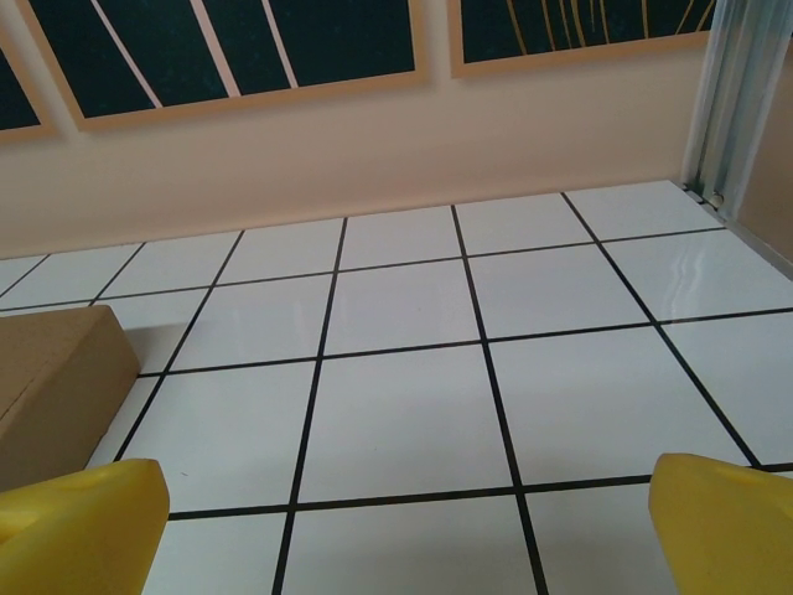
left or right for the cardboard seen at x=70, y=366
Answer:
That's left.
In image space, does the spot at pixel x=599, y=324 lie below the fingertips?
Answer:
No.
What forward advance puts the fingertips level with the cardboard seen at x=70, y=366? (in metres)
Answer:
0.14 m or so.
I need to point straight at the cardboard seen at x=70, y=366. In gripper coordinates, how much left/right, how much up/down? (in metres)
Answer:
You'd move 0.17 m to the left and 0.07 m down.
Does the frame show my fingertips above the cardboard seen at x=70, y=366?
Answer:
No.
